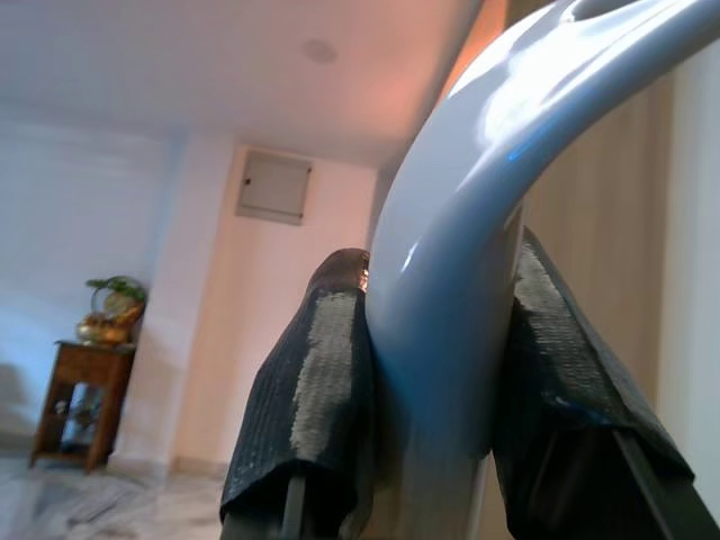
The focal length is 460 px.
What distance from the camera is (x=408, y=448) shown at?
0.070m

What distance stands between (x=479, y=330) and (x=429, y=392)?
1.2 centimetres

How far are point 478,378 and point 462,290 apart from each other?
0.048 ft

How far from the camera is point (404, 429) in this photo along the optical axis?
0.224ft

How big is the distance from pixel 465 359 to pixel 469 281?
12 millimetres

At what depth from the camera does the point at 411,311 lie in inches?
2.40

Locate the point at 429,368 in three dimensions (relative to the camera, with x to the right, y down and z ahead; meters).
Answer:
(0.009, 0.015, 0.063)

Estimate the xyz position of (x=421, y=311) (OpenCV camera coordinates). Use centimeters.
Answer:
(0.8, 0.6, 6.0)

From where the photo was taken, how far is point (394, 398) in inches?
2.61

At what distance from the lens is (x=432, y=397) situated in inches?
2.56

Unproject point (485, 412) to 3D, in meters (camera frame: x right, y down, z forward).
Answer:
(0.019, 0.022, 0.068)

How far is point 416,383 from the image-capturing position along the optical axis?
64mm

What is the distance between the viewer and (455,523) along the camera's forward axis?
7.7 centimetres

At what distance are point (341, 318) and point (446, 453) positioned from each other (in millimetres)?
27

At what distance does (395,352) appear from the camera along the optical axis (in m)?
0.064

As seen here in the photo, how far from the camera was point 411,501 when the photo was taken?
0.244 ft

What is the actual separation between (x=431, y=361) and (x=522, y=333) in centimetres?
1.4
